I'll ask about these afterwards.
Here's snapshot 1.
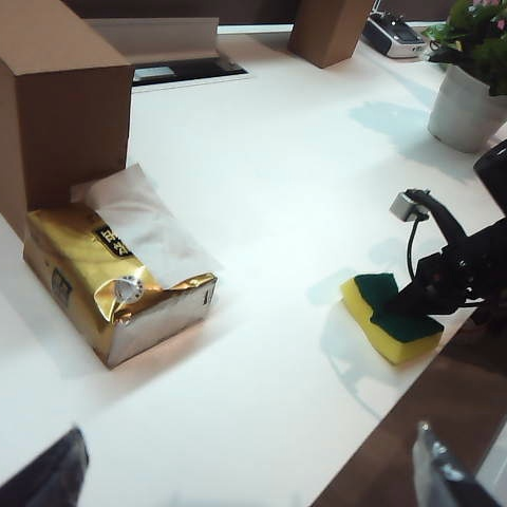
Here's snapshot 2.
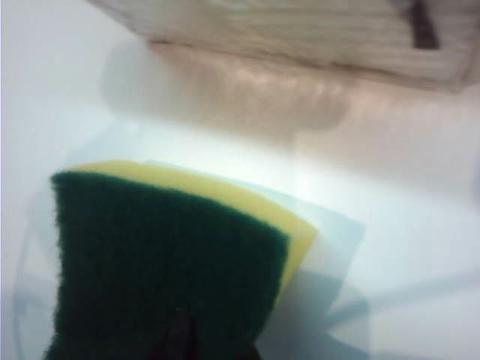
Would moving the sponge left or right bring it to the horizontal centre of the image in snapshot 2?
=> right
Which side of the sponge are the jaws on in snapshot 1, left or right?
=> left
